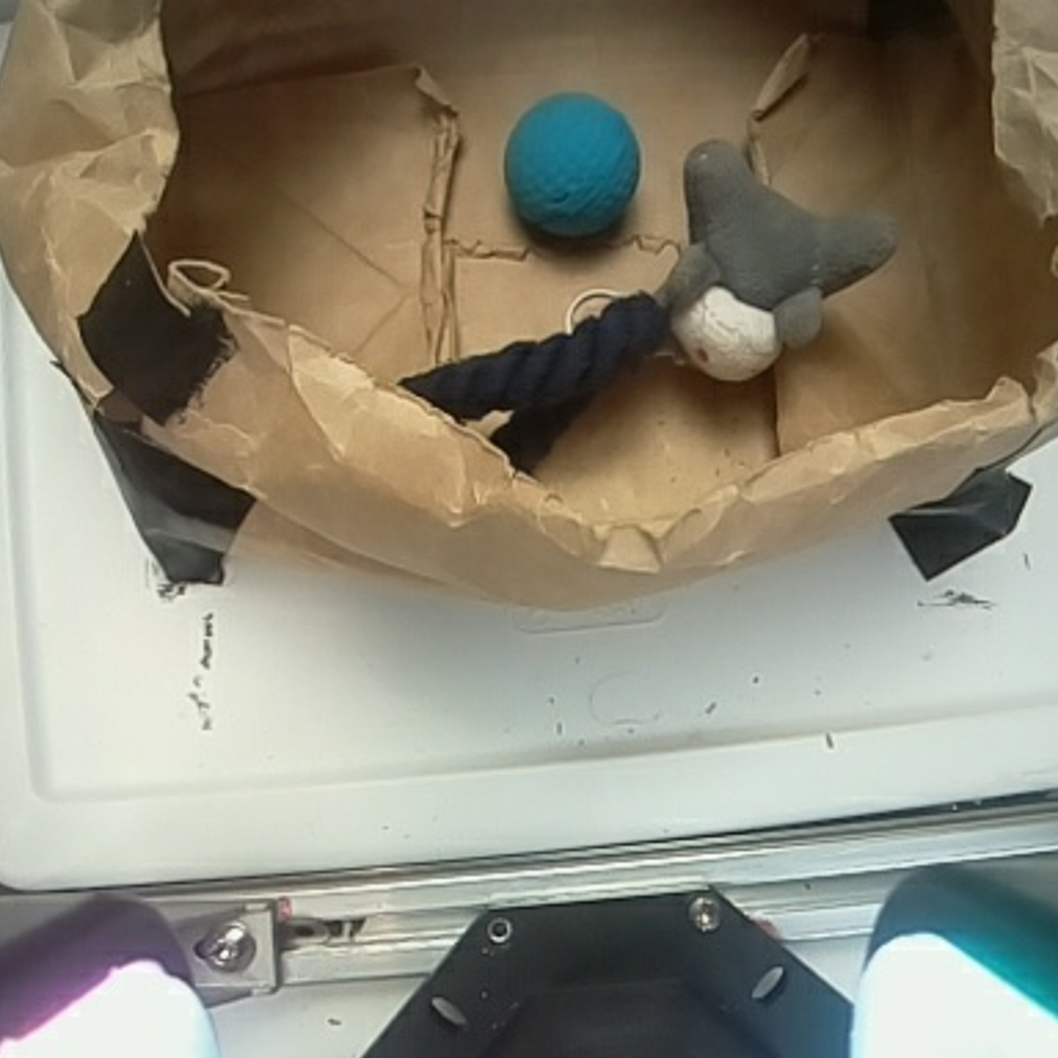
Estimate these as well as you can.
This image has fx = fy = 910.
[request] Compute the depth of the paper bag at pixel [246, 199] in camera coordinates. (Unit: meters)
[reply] Approx. 0.287 m
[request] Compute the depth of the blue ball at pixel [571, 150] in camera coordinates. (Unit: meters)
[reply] Approx. 0.257 m
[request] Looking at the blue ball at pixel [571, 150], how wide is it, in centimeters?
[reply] Approx. 4.0 cm
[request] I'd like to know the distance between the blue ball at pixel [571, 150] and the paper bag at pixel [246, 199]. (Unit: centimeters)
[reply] Approx. 10.6 cm
